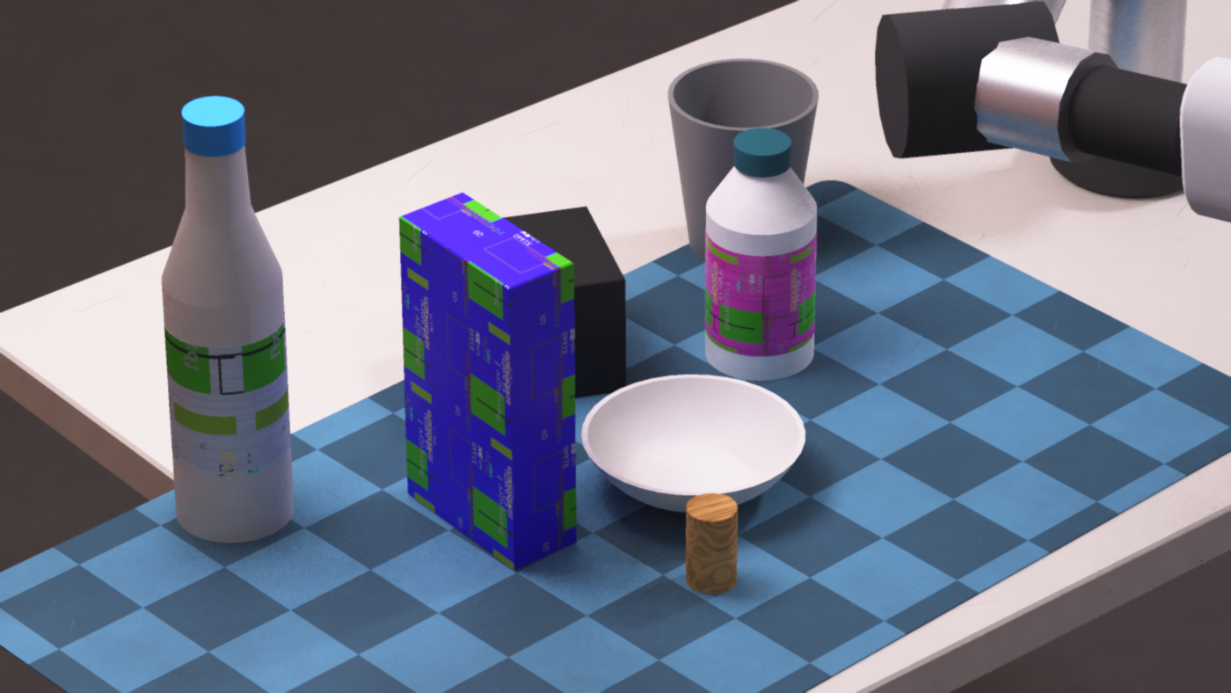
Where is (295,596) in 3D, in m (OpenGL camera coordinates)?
(-0.158, -0.124, -2.324)

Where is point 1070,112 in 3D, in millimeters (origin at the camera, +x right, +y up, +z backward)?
(213, 110, -2200)

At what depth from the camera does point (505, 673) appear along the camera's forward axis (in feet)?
7.44

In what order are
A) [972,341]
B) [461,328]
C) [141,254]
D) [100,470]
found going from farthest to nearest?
[141,254]
[100,470]
[972,341]
[461,328]

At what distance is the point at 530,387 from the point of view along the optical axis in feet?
7.53

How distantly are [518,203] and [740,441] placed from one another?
290 millimetres

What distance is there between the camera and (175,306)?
2303mm

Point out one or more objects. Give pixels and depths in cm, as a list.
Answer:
- bottle [225, 343]: 230.3 cm
- box [489, 379]: 229.9 cm

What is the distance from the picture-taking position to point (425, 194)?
266.8 cm

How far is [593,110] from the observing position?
2.75 meters

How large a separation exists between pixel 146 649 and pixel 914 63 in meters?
0.47

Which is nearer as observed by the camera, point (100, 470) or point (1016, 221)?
point (1016, 221)

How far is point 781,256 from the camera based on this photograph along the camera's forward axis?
2456 millimetres

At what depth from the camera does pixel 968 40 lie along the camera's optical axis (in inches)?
87.76

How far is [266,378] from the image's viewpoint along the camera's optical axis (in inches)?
91.51

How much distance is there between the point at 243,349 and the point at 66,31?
2296mm

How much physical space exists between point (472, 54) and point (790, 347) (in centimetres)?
205.5

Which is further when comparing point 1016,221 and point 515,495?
point 1016,221
